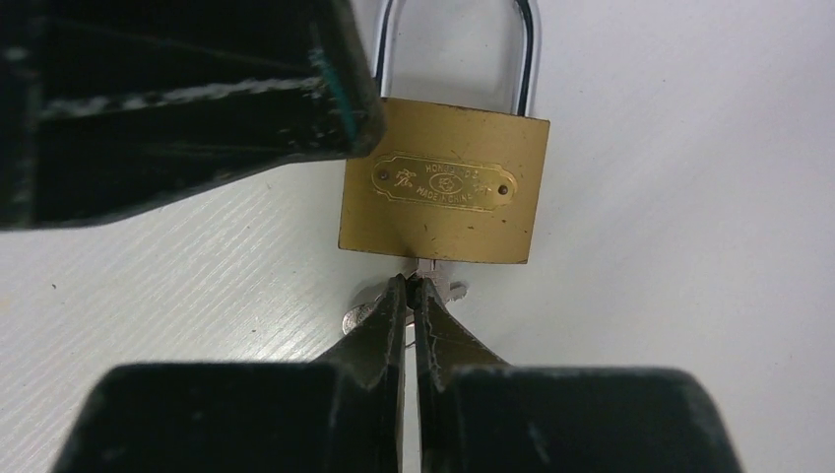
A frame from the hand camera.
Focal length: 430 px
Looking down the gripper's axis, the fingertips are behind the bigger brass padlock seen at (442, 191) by 0.015 metres.
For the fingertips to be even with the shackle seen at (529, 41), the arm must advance 0.066 metres.
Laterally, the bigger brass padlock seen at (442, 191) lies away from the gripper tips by 0.010 metres right.
